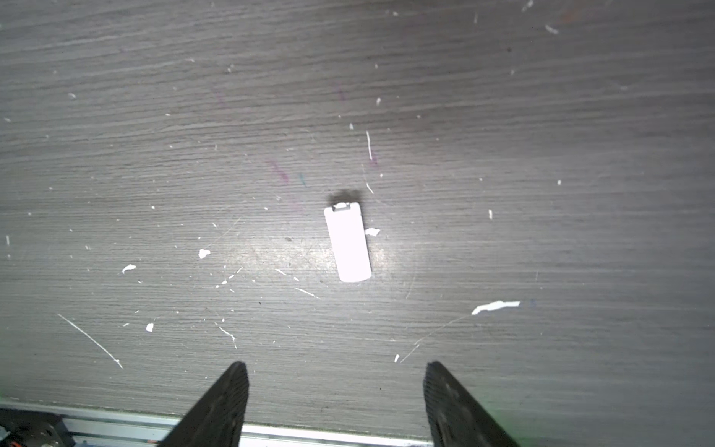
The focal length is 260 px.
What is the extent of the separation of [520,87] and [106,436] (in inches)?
21.08

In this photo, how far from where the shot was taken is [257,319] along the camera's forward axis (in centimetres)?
22.1

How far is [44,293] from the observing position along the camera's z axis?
0.222 meters

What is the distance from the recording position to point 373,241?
0.631 ft

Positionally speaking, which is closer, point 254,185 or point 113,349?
point 254,185

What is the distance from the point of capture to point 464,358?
0.225 m

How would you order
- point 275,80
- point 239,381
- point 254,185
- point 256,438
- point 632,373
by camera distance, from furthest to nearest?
point 256,438 → point 632,373 → point 254,185 → point 275,80 → point 239,381

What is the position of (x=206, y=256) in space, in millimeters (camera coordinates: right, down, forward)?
(-125, 26, 202)

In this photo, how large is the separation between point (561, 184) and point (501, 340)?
4.76 inches

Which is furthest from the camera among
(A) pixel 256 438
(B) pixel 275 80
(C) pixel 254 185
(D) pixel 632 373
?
(A) pixel 256 438

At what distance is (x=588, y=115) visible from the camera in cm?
16.2

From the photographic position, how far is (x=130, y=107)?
0.165 meters

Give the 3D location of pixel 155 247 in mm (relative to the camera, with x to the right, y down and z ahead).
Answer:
(-169, 19, 201)

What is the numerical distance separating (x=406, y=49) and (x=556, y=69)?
3.29 inches

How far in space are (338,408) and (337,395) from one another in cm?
1.6

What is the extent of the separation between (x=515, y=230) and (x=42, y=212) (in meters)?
0.372

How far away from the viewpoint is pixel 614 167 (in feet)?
0.561

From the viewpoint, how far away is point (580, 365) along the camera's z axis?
0.222 m

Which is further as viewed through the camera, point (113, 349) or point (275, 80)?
point (113, 349)

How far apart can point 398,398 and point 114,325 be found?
0.283 m

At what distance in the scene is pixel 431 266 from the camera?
0.198 m

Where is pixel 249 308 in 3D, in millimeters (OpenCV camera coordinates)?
(-96, 70, 217)

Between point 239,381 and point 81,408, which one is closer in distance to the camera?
point 239,381
